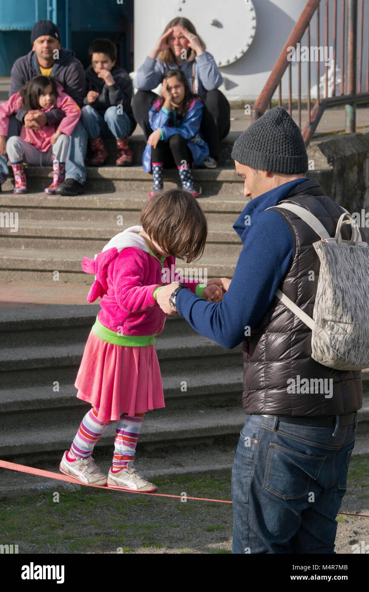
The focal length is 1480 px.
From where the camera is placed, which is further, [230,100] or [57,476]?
[230,100]

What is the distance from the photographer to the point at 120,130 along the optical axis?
43.0ft

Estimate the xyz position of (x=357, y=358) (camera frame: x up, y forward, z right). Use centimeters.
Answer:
(-19, 454, 53)

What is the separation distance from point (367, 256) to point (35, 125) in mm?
8507

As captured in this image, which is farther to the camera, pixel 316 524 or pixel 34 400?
pixel 34 400

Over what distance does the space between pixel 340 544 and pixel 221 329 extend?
3.08m

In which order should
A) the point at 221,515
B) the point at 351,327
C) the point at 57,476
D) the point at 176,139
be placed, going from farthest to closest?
the point at 176,139 > the point at 221,515 > the point at 57,476 > the point at 351,327

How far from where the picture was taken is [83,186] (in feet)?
43.4

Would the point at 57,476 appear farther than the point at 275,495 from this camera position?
Yes

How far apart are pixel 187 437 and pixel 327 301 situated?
4.84 meters

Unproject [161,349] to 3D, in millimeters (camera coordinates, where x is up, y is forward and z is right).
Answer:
(-356, 9844, -150)

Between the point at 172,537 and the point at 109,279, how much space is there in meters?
1.70

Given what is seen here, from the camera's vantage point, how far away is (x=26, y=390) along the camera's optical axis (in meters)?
9.30

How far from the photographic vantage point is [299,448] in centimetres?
467

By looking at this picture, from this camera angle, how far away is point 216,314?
4.79 metres

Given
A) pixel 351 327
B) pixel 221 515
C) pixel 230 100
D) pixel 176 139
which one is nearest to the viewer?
pixel 351 327

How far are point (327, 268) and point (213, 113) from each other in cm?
846

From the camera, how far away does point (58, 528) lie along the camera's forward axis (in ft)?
24.7

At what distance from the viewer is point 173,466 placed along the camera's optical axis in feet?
29.2

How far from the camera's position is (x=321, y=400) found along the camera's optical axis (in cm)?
463

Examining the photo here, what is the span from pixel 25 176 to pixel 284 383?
29.4 ft

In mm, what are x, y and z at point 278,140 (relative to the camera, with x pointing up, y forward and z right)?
(506, 4797, 307)

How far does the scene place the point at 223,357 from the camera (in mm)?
10242
